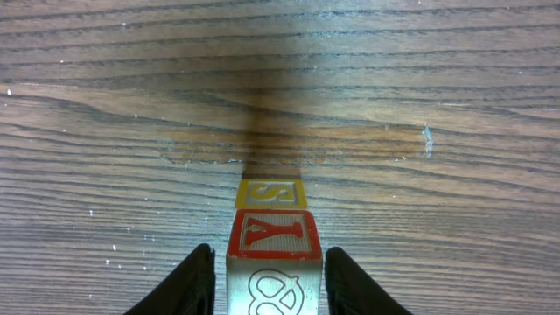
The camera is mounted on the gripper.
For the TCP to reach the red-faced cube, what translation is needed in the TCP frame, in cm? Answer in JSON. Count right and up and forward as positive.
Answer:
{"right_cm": 0.0, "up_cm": 0.8, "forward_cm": -0.7}
